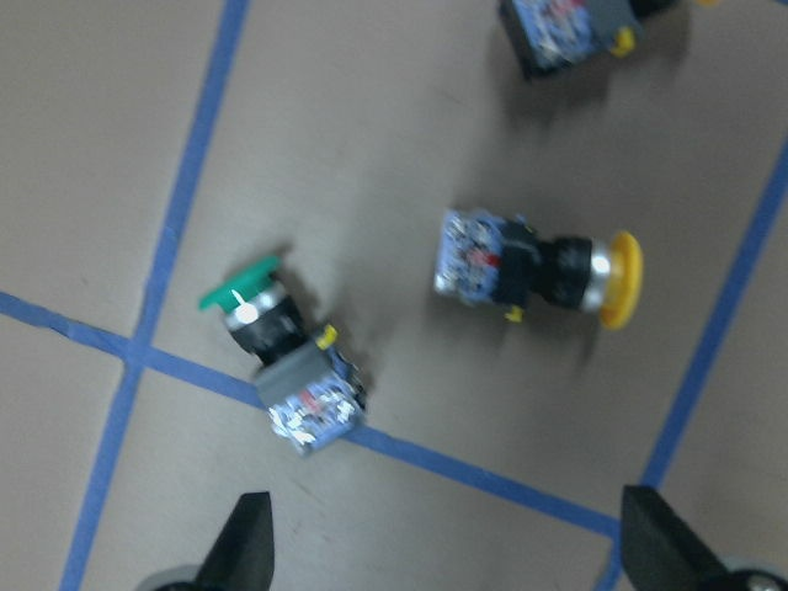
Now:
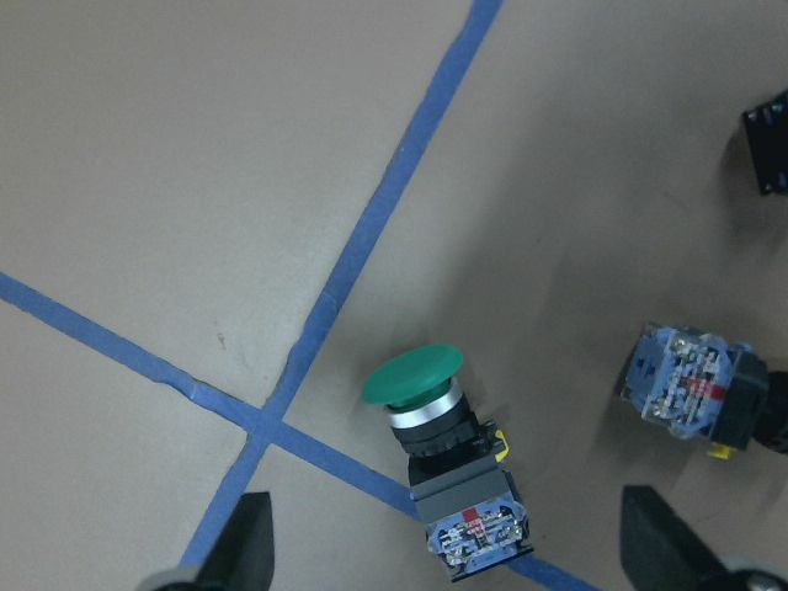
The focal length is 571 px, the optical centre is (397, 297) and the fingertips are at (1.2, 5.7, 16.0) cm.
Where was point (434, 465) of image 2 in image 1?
[271, 359]
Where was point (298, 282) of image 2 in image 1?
[140, 221]
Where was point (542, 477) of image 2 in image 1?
[382, 364]
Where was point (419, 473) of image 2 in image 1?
[263, 370]
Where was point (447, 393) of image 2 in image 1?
[267, 291]
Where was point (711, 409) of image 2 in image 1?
[491, 276]
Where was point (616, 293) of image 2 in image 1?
[417, 192]
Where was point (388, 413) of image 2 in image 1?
[223, 318]
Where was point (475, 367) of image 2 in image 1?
[309, 279]
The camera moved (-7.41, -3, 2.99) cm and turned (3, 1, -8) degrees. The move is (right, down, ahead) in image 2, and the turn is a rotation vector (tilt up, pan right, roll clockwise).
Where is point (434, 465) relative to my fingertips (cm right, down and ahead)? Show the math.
Same point in image 1: (271, 359)
Lens distortion: small
Corrected for the turn = (271, 359) rotated by (-3, -1, 8) degrees = (250, 371)
Shift in x = 250 - 434 = -184 px
Pixels from centre = 250 - 397 = -147 px
Depth = (focal length * move right - pixels from centre * move ahead) / shift = (571 * (-7.41) - (-147) * 2.99) / (-184) = (-4231.11 - (-439.53)) / (-184) = -3791.58 / (-184) = 20.6 cm
Right of the camera = (x - centre x) * depth / focal length = (434 - 397) * 20.6 / 571 = 1.3 cm
Down from the camera = (y - centre y) * depth / focal length = (465 - 297) * 20.6 / 571 = 6.1 cm
From the fingertips = (right, down, depth) - fingertips = (1.3, 6.1, 20.6) - (1.2, 5.7, 16.0) = (0.1, 0.4, 4.6) cm
Between the fingers? no
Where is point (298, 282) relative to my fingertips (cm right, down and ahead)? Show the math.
Same point in image 1: (140, 221)
Lens distortion: small
Corrected for the turn = (140, 221) rotated by (-3, -1, 8) degrees = (141, 215)
Shift in x = 141 - 298 = -157 px
Pixels from centre = 141 - 397 = -256 px
Depth = (focal length * move right - pixels from centre * move ahead) / shift = (571 * (-7.41) - (-256) * 2.99) / (-157) = (-4231.11 - (-765.44)) / (-157) = -3465.67 / (-157) = 22.1 cm
Right of the camera = (x - centre x) * depth / focal length = (298 - 397) * 22.1 / 571 = -3.8 cm
Down from the camera = (y - centre y) * depth / focal length = (282 - 297) * 22.1 / 571 = -0.6 cm
From the fingertips = (right, down, depth) - fingertips = (-3.8, -0.6, 22.1) - (1.2, 5.7, 16.0) = (-5.0, -6.3, 6.1) cm
Between the fingers? no
